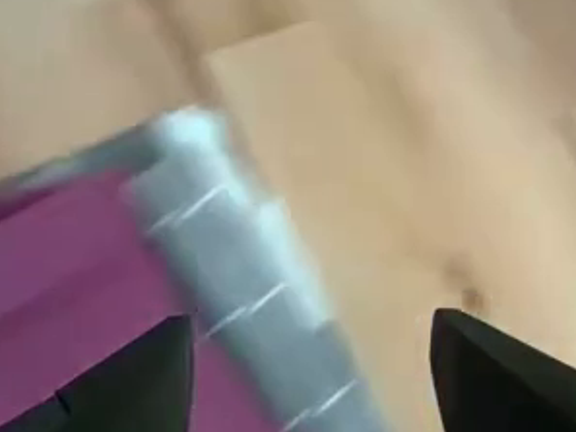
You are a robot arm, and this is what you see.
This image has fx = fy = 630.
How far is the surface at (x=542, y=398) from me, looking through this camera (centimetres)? 7.4 cm
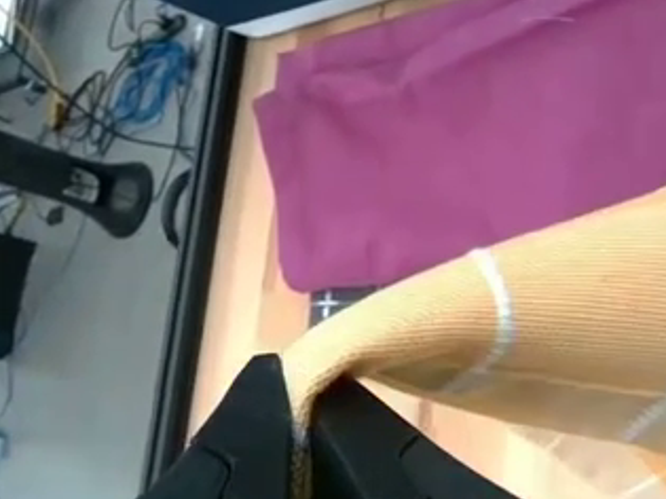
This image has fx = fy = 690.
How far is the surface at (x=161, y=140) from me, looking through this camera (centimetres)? 203.6 cm
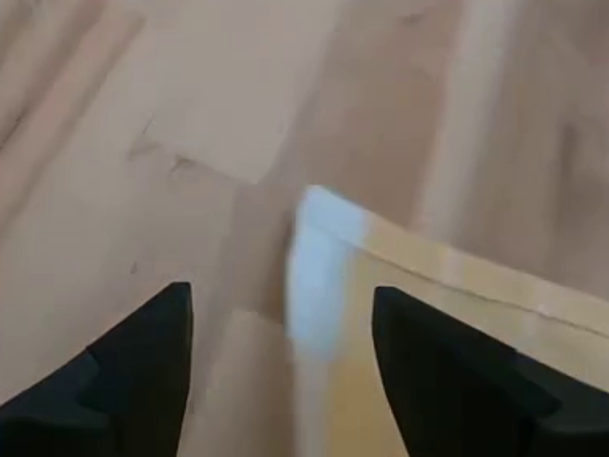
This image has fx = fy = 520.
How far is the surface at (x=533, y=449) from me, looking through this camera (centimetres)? 6.2 cm
